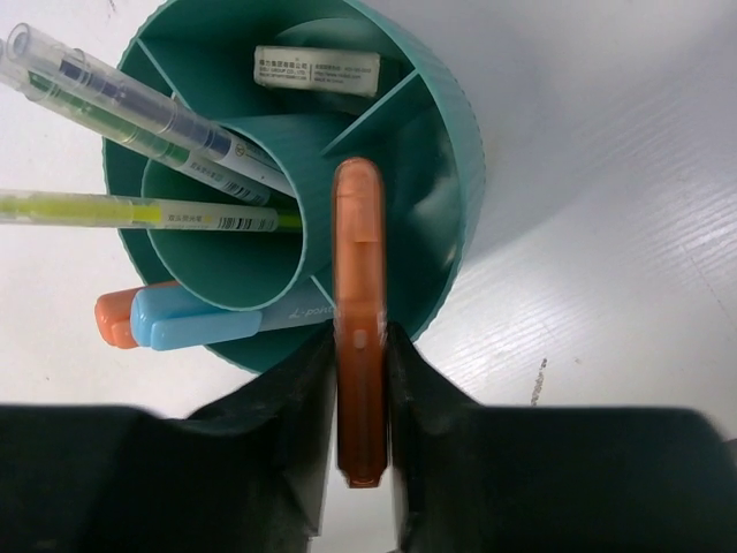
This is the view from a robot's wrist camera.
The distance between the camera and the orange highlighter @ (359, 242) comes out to 11 cm.
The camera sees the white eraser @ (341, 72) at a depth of 18 cm.
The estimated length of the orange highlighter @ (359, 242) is 8 cm.
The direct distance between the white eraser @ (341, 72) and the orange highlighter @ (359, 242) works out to 9 cm.
